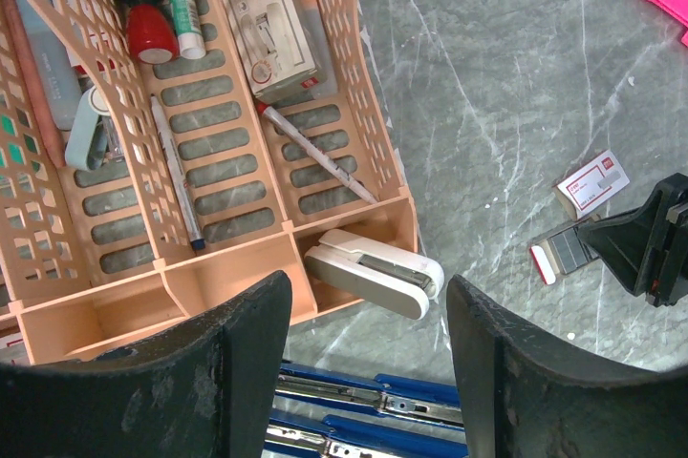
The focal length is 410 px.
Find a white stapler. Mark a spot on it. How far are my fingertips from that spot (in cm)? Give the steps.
Where the fingertips would meet: pixel (368, 280), depth: about 14.9 cm
White stapler: pixel (390, 276), depth: about 28.9 cm
Forward = object depth - fingertip depth = 28.9 - 14.9 = 14.0 cm
Right of the fingertips: about 1.0 cm
Down from the fingertips: about 1.4 cm
Distance = sqrt(forward^2 + right^2 + down^2) = sqrt(14.0^2 + 1.0^2 + 1.4^2) = 14.1 cm
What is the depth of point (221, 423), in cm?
8.5
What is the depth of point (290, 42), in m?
0.310
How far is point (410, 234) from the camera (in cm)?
29.9
